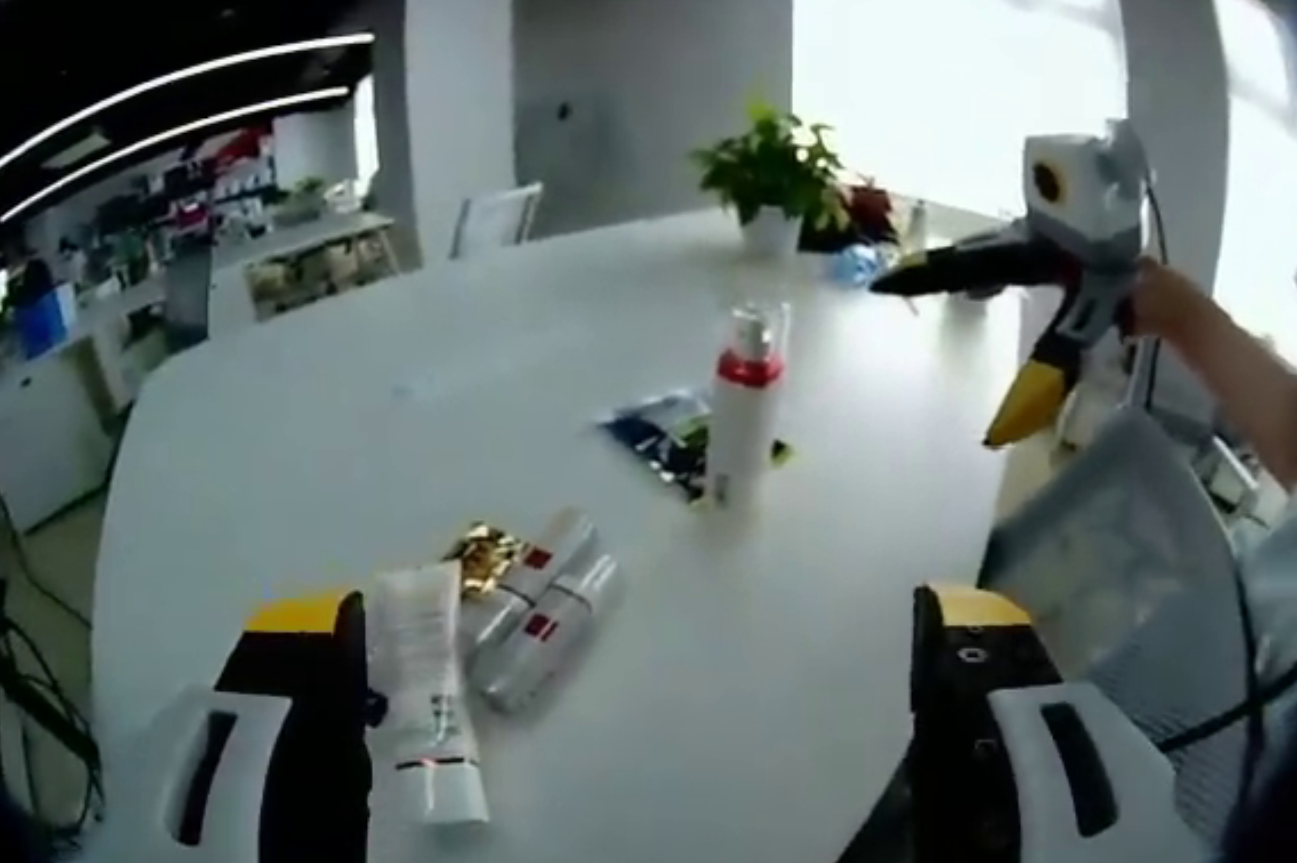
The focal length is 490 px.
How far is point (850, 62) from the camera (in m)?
1.726
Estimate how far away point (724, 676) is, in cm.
24.0
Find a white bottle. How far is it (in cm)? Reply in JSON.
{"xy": [747, 373], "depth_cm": 29.6}
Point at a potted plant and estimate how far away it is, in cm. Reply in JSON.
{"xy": [779, 170], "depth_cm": 94.5}
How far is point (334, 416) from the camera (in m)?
0.497
